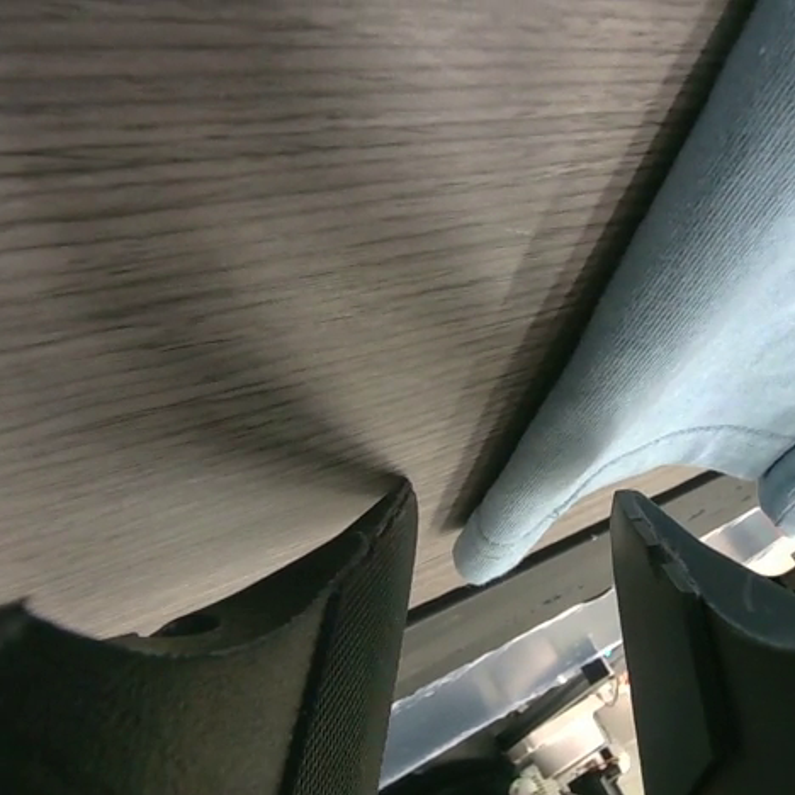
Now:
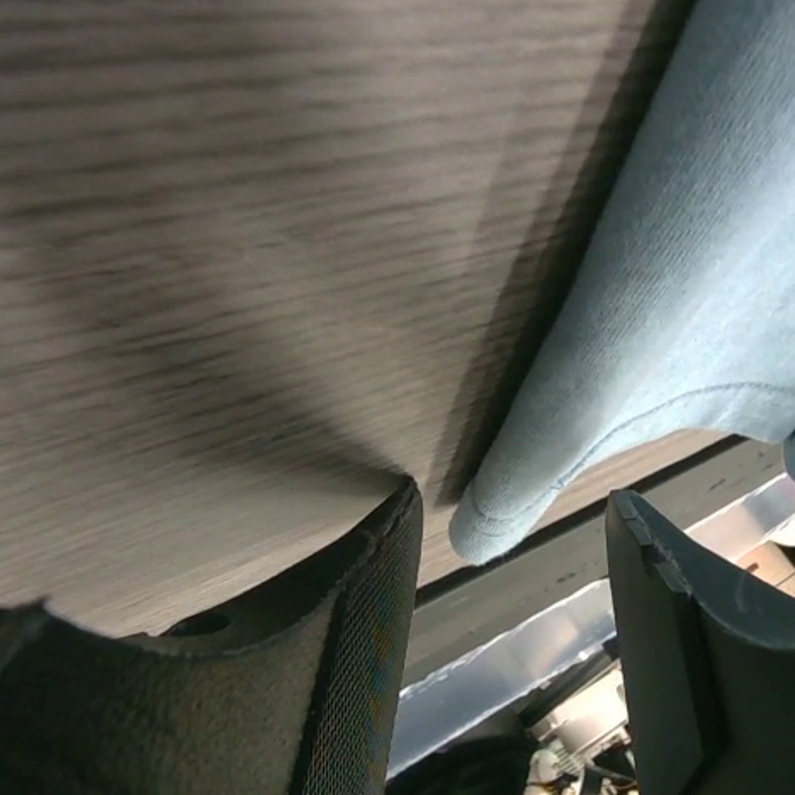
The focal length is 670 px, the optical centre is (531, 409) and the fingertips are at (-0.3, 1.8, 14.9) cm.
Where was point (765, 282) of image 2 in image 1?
[743, 341]
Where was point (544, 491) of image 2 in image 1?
[541, 519]
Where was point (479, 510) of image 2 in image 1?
[484, 535]
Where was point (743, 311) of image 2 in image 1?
[723, 365]
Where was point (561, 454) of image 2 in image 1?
[559, 487]
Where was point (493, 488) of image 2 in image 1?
[497, 516]
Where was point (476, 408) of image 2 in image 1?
[485, 445]
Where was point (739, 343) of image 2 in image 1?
[719, 392]
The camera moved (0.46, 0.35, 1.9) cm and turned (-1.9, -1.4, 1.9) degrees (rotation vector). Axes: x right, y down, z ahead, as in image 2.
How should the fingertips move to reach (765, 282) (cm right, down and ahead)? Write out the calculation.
Same point in image 1: (743, 341)
Lens distortion: small
Corrected for the turn = (743, 341) rotated by (1.9, 1.4, -1.9) degrees = (759, 310)
Disparity in y = 310 - 282 = 28 px
Pixels from centre = 310 - 409 = -99 px
Depth = (focal length * move down - pixels from centre * move ahead) / disparity = (670 * 0.35 - (-99) * 1.9) / 28 = (234.5 - (-188.1)) / 28 = 422.6 / 28 = 15.1 cm
Right of the camera = (x - centre x) * depth / focal length = (765 - 531) * 15.1 / 670 = 5.3 cm
Down from the camera = (y - centre y) * depth / focal length = (282 - 409) * 15.1 / 670 = -2.9 cm
Offset = (right, down, depth) - fingertips = (5.3, -2.9, 15.1) - (-0.3, 1.8, 14.9) = (5.6, -4.7, 0.2) cm
Between the fingers? no
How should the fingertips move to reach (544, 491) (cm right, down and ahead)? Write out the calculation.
Same point in image 1: (541, 519)
Lens distortion: small
Corrected for the turn = (541, 519) rotated by (1.9, 1.4, -1.9) degrees = (561, 496)
Disparity in x = 561 - 544 = 17 px
Pixels from centre = 561 - 531 = 30 px
Depth = (focal length * move right - pixels from centre * move ahead) / disparity = (670 * 0.46 - 30 * 1.9) / 17 = (308.2 - 57) / 17 = 251.2 / 17 = 14.8 cm
Right of the camera = (x - centre x) * depth / focal length = (544 - 531) * 14.8 / 670 = 0.3 cm
Down from the camera = (y - centre y) * depth / focal length = (491 - 409) * 14.8 / 670 = 1.8 cm
Offset = (right, down, depth) - fingertips = (0.3, 1.8, 14.8) - (-0.3, 1.8, 14.9) = (0.6, 0.0, -0.1) cm
Between the fingers? yes
